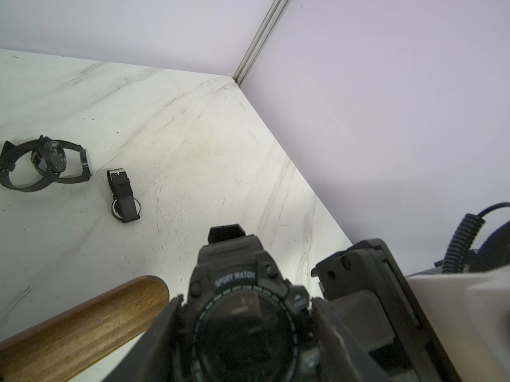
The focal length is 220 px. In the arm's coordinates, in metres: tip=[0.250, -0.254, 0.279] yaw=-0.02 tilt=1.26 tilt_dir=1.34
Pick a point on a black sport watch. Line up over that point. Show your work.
Black sport watch: pixel (239, 317)
Where the gripper would land: (249, 309)
Error right in the picture ~ -0.011 m
Error up in the picture ~ -0.005 m
Picture right, in the arm's axes = (cos(yaw), sin(yaw)) = (cos(-0.02), sin(-0.02)) = (1.000, -0.020)
Picture up, in the arm's axes = (-sin(yaw), cos(yaw)) = (0.020, 1.000)
Move = error right * picture right + error up * picture up = -0.011 * (1.000, -0.020) + (-0.005) * (0.020, 1.000) = (-0.011, -0.005) m
Target = tip + move = (0.250, -0.254) + (-0.011, -0.005) = (0.239, -0.259) m
Distance to move = sqrt((-0.011)**2 + (-0.005)**2) = 0.012 m
Lined up already (within 0.02 m)? 0.012 < 0.02, so yes
